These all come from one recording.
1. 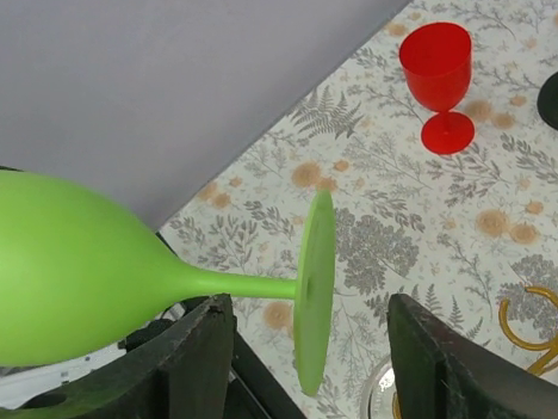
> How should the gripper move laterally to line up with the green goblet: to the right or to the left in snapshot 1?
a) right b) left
b
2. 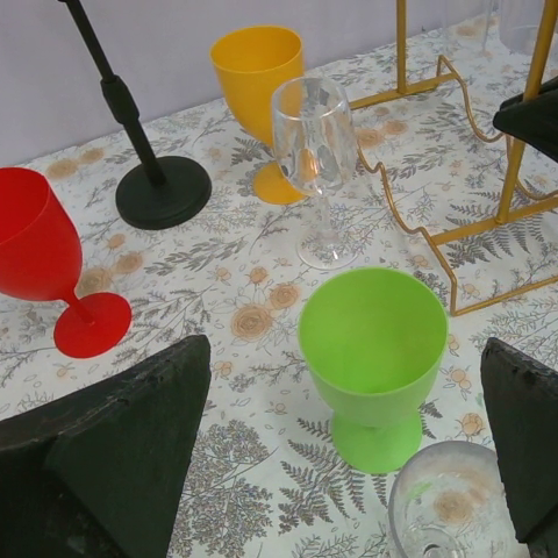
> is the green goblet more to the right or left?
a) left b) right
b
